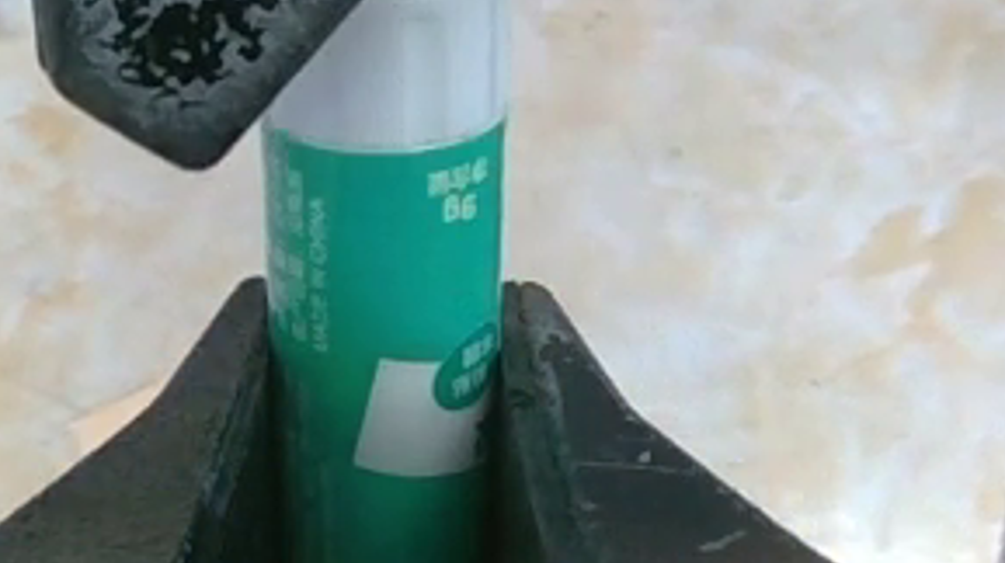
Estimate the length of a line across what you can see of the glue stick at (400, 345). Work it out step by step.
Real size ≈ 1.8 cm
Edge pixels: (272, 345), (495, 345)
Size in pixels = 495 - 272 = 223 px
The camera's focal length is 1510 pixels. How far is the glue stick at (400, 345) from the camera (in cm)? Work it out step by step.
Depth = focal length · real size / size in pixels = 1510 · 1.8 / 223 = 12.2 cm
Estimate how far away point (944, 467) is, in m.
0.379
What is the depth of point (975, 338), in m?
0.397
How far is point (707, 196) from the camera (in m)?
0.419
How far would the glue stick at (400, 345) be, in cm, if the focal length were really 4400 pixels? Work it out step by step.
Depth = focal length · real size / size in pixels = 4400 · 1.8 / 223 = 35.5 cm
